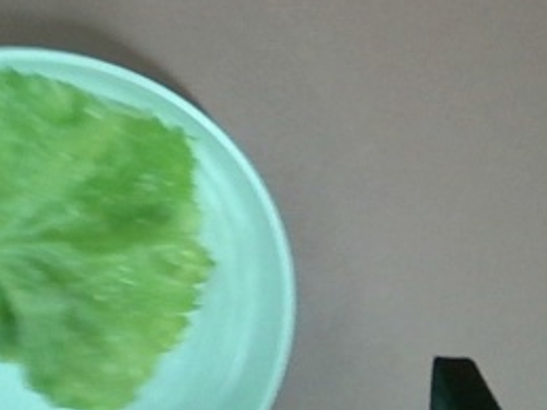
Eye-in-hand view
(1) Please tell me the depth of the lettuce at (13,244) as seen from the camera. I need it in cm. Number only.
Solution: 28.5
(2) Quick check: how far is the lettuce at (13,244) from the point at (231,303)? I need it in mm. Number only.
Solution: 87
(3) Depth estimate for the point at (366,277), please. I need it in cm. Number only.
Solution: 35.3
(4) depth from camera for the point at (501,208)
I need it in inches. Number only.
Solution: 14.2
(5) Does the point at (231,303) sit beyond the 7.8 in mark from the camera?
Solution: Yes.
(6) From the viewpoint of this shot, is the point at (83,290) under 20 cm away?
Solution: No.
